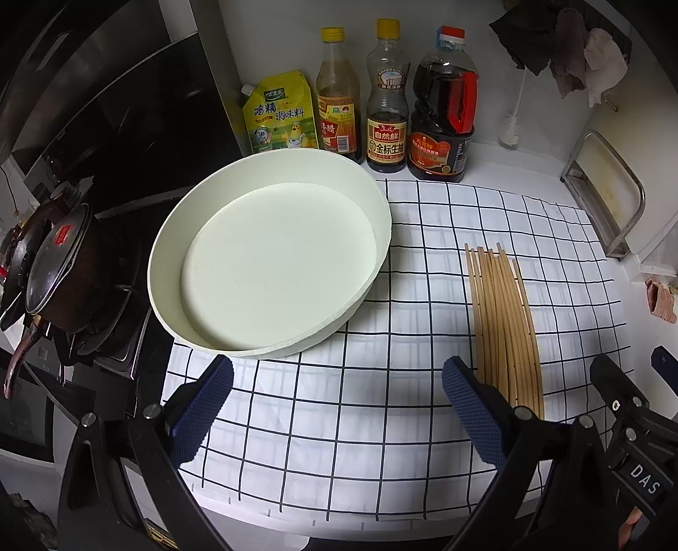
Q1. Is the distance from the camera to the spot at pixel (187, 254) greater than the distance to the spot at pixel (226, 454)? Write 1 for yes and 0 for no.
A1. 1

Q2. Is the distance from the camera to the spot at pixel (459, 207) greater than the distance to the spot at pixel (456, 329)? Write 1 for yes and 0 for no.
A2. 1

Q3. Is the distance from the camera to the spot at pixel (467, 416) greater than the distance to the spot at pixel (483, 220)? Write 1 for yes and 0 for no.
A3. 0

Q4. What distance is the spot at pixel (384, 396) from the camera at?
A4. 241 mm.

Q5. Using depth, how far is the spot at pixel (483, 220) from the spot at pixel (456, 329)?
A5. 178 mm.

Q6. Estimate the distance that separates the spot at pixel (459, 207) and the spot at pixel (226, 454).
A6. 437 mm.

